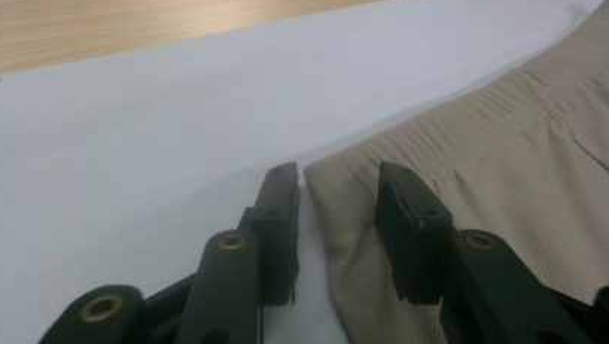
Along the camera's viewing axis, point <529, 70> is 0.180 meters out.
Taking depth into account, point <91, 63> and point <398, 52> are 0.143 meters apart.
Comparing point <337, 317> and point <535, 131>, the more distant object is point <535, 131>.
